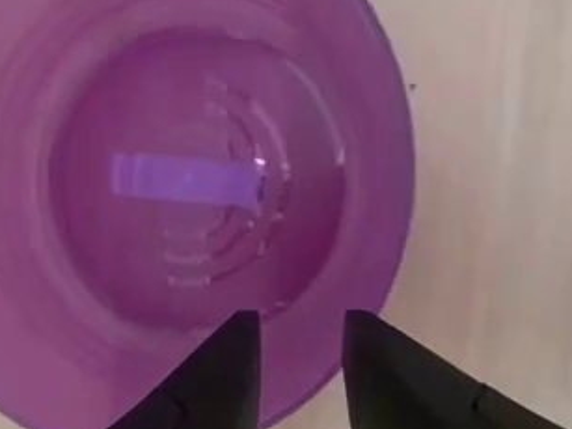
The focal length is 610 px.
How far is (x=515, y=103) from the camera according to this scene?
151 millimetres

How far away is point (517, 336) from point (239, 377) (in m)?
0.097

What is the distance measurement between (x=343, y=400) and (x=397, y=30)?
3.79 inches

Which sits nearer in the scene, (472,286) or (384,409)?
(384,409)

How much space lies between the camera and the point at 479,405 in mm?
71

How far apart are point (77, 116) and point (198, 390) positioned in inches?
4.53

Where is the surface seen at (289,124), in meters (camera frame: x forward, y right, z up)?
(0.158, 0.001, 0.023)

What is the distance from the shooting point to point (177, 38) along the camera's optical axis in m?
0.162

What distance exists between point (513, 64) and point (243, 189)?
0.243ft

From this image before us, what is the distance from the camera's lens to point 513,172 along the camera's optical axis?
15.1 cm

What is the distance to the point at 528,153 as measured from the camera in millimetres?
150

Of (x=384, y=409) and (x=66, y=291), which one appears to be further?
(x=66, y=291)

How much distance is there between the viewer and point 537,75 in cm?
15.0

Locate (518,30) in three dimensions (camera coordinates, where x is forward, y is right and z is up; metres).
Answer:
(0.151, 0.057, 0.045)

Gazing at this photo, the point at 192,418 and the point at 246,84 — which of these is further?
the point at 246,84

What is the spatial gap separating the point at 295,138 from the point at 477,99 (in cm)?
4.6

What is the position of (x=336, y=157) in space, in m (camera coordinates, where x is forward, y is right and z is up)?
(0.157, 0.013, 0.015)

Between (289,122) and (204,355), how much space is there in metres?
0.087

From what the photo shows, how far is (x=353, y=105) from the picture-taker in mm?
155

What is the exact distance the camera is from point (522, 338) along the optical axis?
0.150m

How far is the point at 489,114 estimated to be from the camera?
152 mm
